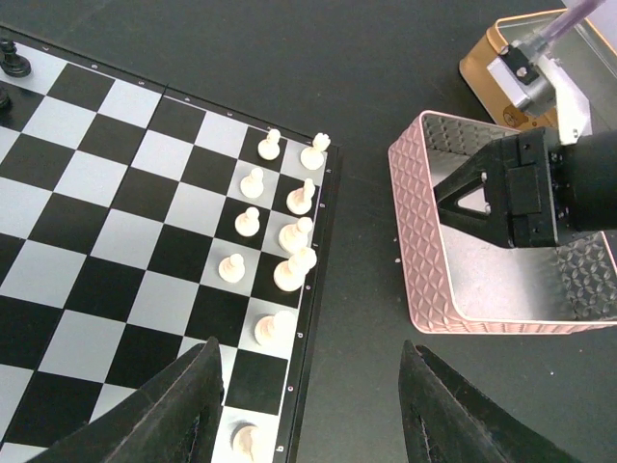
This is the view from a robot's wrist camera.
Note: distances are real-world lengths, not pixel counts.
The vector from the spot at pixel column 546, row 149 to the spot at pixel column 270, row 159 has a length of 6.8 inches.
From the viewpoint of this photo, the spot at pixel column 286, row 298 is 9.5 inches away.
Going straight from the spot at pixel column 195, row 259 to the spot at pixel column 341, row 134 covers 6.8 inches.
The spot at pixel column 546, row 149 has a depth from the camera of 7.9 inches.
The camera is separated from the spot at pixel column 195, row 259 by 9.1 inches.
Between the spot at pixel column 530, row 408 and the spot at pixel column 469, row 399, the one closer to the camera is the spot at pixel column 469, row 399.
